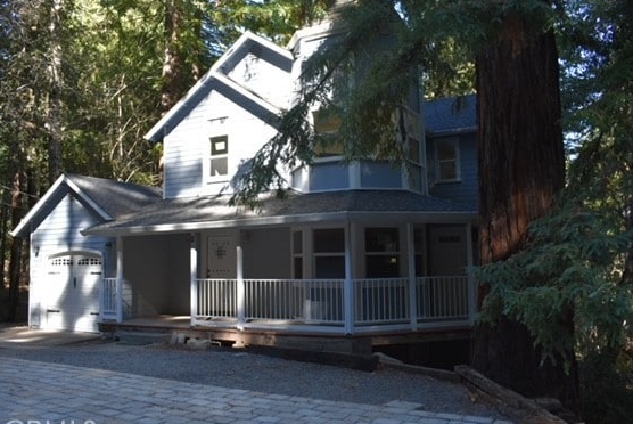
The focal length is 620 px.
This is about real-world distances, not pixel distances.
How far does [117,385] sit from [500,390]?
530 centimetres

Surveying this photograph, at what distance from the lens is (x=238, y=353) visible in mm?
12396

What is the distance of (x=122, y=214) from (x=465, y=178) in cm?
920

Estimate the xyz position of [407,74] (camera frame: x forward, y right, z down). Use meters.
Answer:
(8.65, 1.26, -1.92)

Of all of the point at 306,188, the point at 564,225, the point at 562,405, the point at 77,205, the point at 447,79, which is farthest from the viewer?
the point at 77,205

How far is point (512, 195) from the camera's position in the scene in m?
8.11

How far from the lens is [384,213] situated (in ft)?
39.2

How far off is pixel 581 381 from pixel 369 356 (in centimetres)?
469

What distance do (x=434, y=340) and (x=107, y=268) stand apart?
905cm

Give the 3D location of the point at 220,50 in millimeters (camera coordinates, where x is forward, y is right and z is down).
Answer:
(25318, -3952, -6618)

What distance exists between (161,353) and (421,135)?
819 centimetres

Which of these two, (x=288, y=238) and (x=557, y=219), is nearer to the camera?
(x=557, y=219)

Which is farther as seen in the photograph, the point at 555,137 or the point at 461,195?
the point at 461,195

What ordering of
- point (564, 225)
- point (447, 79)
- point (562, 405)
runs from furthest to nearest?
point (447, 79) > point (562, 405) > point (564, 225)

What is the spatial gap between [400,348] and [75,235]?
9.83 m

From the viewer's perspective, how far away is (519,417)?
7034 millimetres

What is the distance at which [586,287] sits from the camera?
17.2ft

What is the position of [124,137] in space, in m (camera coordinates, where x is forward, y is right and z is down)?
(24.69, -7.69, -2.99)

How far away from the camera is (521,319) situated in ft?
25.4

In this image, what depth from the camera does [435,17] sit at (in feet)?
23.5

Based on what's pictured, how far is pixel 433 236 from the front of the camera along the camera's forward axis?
16136 millimetres

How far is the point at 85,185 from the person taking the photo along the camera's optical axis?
17.6 m
